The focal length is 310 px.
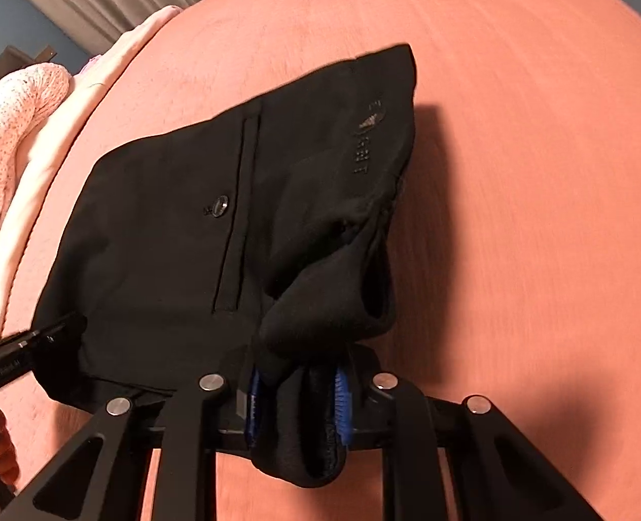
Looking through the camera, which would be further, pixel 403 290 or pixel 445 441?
pixel 403 290

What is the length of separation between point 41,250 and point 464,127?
67.6cm

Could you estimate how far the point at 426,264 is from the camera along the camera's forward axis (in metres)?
0.180

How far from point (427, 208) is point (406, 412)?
155 mm

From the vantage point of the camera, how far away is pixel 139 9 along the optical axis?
109.3cm

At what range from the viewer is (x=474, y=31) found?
25.2 centimetres

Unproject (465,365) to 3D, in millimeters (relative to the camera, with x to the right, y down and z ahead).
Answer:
(79, 57, 149)

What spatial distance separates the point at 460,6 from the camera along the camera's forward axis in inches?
10.92

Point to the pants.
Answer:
[178,237]

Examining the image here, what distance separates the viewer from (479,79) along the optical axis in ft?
0.737

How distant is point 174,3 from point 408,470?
76.18 inches

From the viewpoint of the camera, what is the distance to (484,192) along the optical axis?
0.606 feet

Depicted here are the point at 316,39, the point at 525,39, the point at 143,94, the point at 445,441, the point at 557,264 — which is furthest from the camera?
the point at 143,94

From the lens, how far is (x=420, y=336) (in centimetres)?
16.5

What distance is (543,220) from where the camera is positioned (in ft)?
0.539

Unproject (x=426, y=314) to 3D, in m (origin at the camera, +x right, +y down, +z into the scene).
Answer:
(0.061, 0.031, 0.169)

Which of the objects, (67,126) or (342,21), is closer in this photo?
(342,21)

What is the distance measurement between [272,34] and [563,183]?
1.448ft
